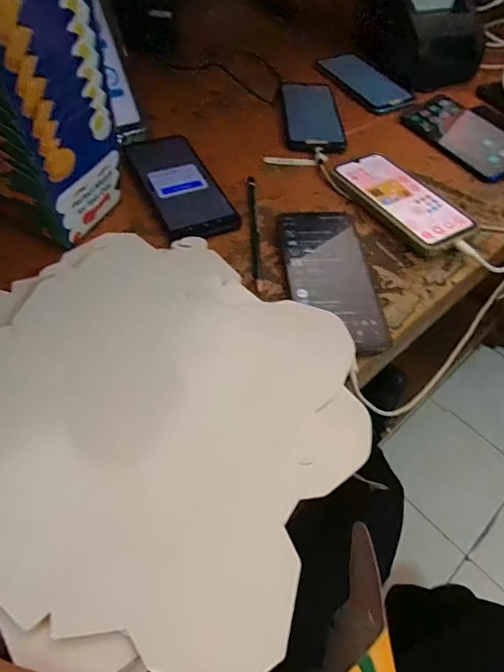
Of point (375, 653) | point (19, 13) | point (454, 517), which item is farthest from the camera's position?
point (454, 517)

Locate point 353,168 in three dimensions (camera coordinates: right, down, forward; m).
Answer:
(0.117, -0.193, 0.498)

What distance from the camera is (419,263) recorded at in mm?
427

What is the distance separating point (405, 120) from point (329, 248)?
0.971ft

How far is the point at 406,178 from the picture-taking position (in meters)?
0.492

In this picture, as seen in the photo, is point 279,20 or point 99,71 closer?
point 99,71

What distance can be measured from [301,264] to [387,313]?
0.297 ft

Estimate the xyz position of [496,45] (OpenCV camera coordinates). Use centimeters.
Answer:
(41.2, -49.0, 72.8)

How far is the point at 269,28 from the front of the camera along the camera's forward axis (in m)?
0.861

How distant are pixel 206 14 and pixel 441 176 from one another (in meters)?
0.584

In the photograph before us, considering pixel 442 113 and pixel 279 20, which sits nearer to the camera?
pixel 442 113

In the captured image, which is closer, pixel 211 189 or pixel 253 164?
pixel 211 189

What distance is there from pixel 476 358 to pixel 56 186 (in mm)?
1357

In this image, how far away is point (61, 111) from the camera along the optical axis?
32.5cm

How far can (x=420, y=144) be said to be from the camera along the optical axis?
556 millimetres

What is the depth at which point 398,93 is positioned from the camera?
0.621m

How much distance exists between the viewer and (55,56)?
0.299 metres

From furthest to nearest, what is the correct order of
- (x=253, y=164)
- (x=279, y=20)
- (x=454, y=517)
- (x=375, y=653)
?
1. (x=454, y=517)
2. (x=279, y=20)
3. (x=253, y=164)
4. (x=375, y=653)

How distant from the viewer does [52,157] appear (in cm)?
33.7

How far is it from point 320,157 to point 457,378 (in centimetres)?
110.6

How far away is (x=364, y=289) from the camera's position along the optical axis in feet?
1.282

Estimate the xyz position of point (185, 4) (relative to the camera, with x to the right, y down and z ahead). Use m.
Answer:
(-0.119, -0.591, 0.769)

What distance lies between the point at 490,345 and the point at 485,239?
3.433 feet
